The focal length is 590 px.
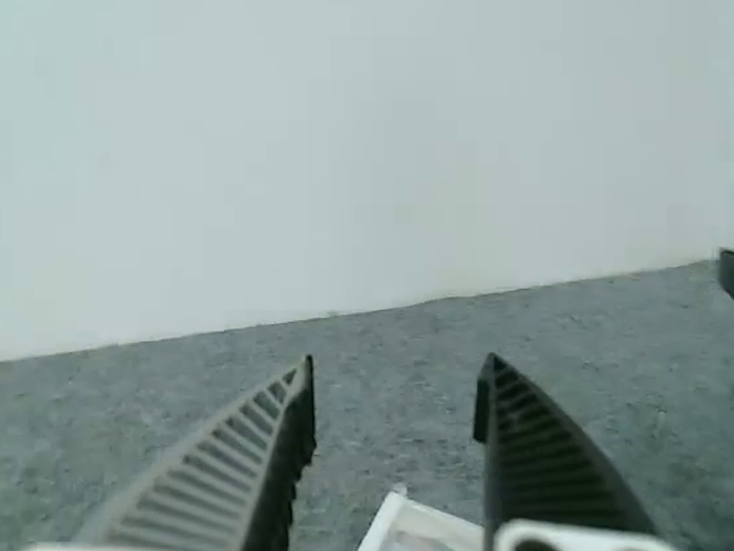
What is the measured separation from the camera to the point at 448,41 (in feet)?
1.663

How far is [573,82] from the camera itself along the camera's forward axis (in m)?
0.566

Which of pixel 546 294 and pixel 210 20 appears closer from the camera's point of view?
pixel 210 20

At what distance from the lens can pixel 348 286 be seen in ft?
1.873

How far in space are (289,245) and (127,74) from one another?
18.7 cm

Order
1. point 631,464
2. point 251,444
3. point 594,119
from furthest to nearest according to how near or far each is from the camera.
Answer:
point 594,119 → point 631,464 → point 251,444

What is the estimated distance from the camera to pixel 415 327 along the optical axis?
555 millimetres

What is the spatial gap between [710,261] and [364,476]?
58.3cm

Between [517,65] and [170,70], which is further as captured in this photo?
[517,65]

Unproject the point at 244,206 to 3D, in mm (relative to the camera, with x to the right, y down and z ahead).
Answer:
(-103, -58, 499)

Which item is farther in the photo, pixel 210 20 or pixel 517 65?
pixel 517 65

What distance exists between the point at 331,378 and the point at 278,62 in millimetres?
251

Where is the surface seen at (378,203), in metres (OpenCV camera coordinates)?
(0.011, -0.066, 0.547)

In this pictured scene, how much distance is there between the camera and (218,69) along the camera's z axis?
449 mm

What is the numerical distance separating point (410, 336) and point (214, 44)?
290 millimetres

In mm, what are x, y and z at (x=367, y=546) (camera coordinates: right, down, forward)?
(0, 145, 320)

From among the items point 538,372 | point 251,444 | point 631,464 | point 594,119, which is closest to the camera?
point 251,444

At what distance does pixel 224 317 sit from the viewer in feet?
1.747

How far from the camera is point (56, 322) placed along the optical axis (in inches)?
18.71

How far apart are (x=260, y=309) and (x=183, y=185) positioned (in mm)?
133

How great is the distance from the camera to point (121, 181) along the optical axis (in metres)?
0.453

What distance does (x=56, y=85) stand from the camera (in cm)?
41.3

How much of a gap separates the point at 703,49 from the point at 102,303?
2.034 feet
